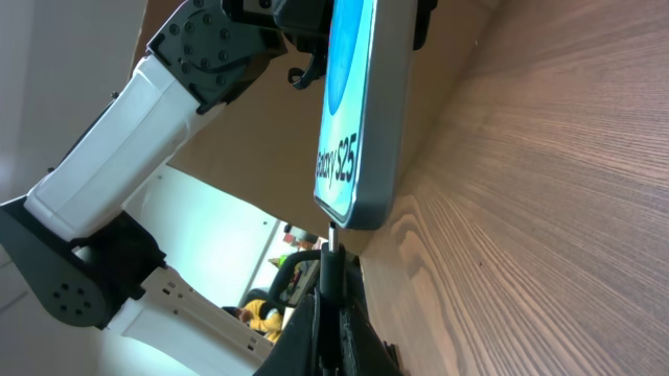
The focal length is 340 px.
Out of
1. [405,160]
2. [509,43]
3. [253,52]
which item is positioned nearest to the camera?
[253,52]

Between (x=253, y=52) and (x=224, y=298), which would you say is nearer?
(x=253, y=52)

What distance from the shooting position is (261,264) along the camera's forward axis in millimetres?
2563

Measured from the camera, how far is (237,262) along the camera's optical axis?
259.7 centimetres

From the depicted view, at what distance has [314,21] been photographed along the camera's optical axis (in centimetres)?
15.2

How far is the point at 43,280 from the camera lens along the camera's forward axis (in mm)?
284

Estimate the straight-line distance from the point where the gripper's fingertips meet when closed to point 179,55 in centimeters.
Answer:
21.3

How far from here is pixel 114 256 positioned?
313 millimetres

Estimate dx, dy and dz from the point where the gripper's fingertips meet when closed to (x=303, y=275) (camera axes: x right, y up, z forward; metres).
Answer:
(-0.167, -0.501, 1.978)

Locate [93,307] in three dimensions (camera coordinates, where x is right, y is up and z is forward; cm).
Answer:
(-20.6, -10.4, 29.1)

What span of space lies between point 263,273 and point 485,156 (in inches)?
90.58

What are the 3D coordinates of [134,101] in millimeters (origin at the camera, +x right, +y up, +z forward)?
(-146, 64, 249)

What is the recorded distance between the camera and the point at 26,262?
0.280 metres

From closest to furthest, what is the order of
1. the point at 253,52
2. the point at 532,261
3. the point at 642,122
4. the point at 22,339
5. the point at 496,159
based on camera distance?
the point at 253,52 < the point at 642,122 < the point at 532,261 < the point at 496,159 < the point at 22,339

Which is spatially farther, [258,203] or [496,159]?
[258,203]

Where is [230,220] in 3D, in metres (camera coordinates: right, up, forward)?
(-0.750, -0.249, 2.528)

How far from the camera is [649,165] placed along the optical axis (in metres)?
0.268

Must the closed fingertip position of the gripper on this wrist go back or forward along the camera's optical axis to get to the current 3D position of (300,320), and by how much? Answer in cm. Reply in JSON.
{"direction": "back", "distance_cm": 1.9}

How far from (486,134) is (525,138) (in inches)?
4.31

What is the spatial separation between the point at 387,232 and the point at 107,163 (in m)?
0.631

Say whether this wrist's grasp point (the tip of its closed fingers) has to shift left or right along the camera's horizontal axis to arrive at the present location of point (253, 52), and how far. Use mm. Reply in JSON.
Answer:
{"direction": "left", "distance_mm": 52}

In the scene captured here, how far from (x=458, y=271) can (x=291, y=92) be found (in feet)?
1.804

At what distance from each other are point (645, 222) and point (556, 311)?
9.8cm

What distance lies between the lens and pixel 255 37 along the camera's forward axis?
0.224m

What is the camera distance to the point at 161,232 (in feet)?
8.433

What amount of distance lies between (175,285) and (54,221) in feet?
0.391

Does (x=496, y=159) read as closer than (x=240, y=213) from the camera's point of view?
Yes
